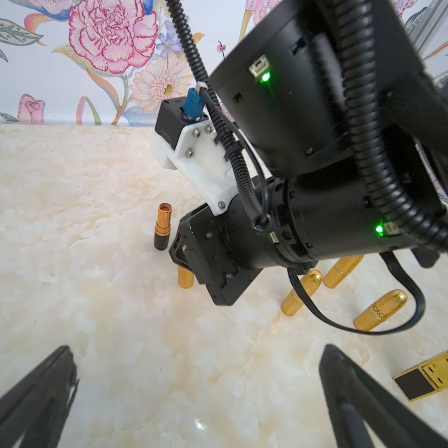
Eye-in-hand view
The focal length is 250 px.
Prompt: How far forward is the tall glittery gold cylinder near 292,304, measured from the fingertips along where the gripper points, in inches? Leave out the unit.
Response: 6.2

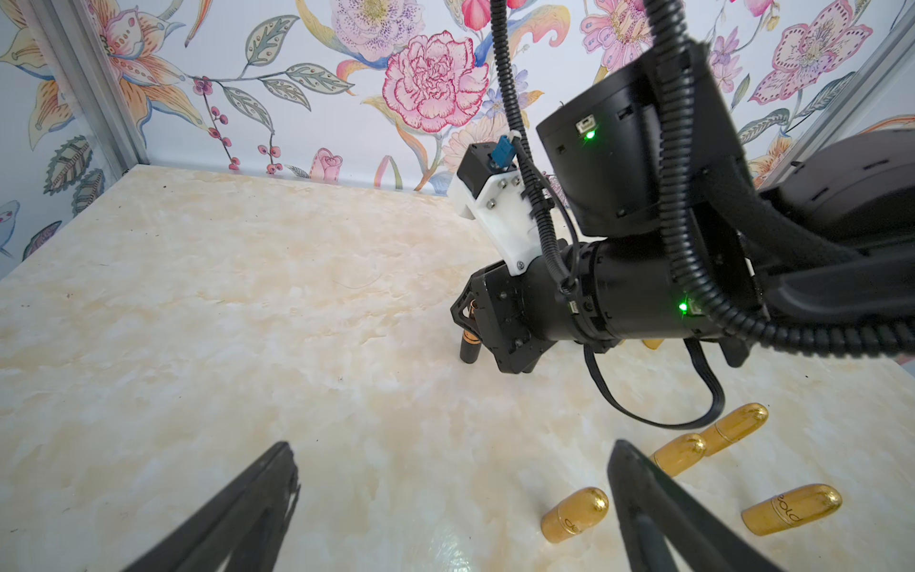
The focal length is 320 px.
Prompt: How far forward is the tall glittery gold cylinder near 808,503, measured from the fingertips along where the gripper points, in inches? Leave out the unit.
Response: 3.1

